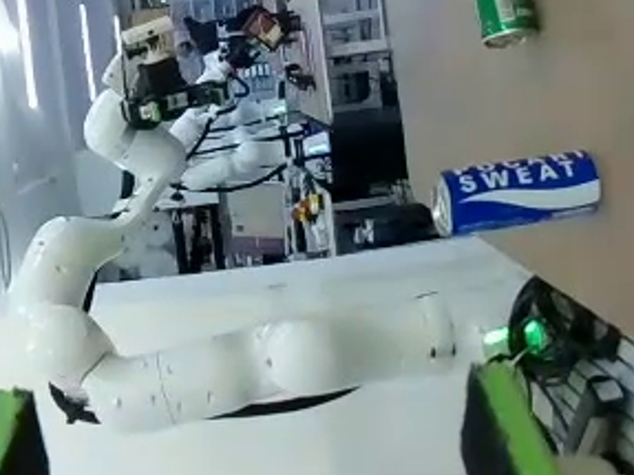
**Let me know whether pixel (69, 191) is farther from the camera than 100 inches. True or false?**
True

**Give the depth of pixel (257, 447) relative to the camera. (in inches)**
Around 89.4 inches

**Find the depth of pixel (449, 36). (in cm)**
Around 91.8 centimeters

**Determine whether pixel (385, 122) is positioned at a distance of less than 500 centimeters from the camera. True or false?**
True

